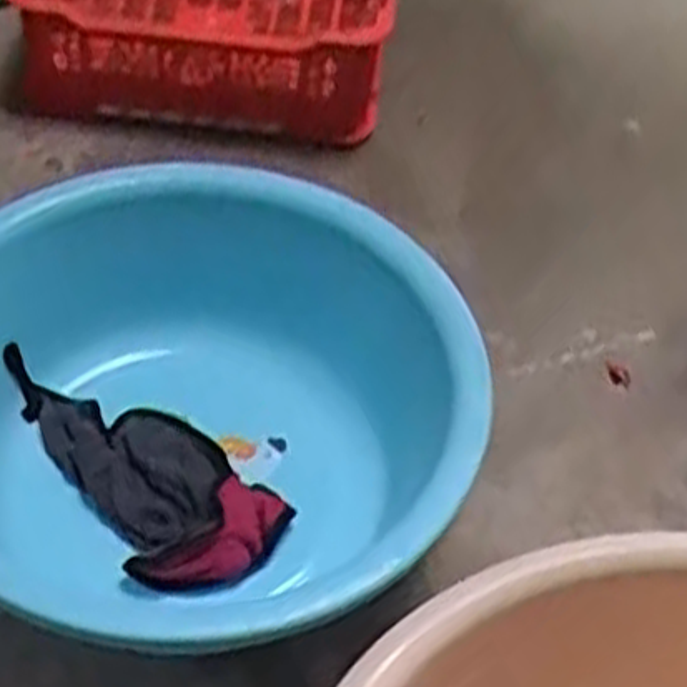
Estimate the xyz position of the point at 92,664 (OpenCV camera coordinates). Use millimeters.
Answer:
(-154, 197, 718)

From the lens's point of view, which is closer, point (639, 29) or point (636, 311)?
point (636, 311)

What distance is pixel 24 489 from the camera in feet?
2.55

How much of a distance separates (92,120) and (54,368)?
31.5 cm

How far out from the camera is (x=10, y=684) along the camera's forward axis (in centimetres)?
71.1

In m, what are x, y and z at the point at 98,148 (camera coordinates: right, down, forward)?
(-0.222, -0.175, 1.098)

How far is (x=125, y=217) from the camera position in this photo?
82.1cm

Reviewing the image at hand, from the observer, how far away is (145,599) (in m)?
0.75

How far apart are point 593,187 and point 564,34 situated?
0.31 metres

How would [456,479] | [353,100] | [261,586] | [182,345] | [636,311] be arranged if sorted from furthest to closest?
[353,100] → [636,311] → [182,345] → [261,586] → [456,479]

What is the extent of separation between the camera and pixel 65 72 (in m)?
1.03

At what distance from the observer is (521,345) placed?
3.120 feet

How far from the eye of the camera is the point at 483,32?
1283 millimetres

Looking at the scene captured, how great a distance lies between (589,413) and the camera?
90.9cm

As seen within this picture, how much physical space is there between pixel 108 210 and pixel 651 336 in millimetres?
431

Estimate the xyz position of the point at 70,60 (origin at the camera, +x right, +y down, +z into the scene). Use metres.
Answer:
(-0.231, -0.238, 1.030)

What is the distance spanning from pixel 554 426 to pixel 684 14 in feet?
2.04

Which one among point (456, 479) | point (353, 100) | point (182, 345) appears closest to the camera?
point (456, 479)

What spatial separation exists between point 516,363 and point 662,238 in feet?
0.63

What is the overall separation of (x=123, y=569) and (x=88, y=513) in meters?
0.06

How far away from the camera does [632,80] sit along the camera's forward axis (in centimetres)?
130.4

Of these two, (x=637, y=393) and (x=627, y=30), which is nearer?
(x=637, y=393)

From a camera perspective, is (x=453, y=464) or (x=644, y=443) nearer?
(x=453, y=464)
